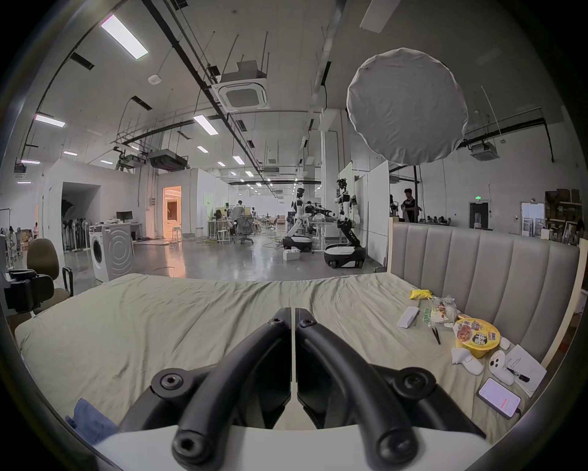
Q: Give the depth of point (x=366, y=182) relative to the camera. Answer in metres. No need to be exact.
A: 3.41 m
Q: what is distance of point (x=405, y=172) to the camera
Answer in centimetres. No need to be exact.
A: 766 cm
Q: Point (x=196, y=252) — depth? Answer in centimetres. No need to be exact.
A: 418 cm
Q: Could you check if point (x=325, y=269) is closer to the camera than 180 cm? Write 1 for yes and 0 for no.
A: 0
